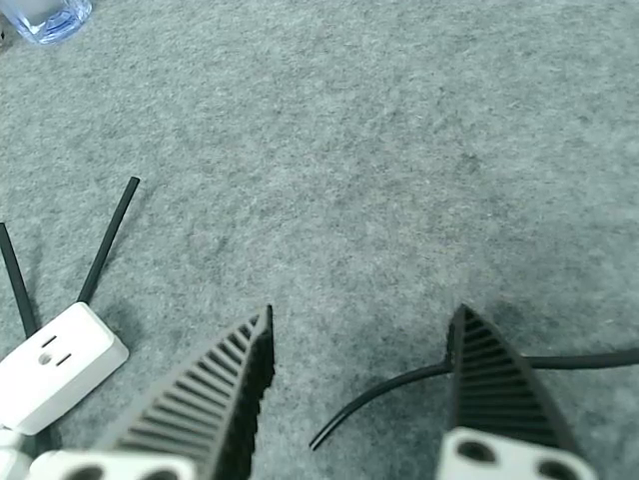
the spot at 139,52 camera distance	32.8 centimetres
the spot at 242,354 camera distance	10.2 centimetres
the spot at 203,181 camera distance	24.9 centimetres
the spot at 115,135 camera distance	28.5 centimetres
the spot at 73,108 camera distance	30.9 centimetres
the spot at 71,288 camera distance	23.0 centimetres
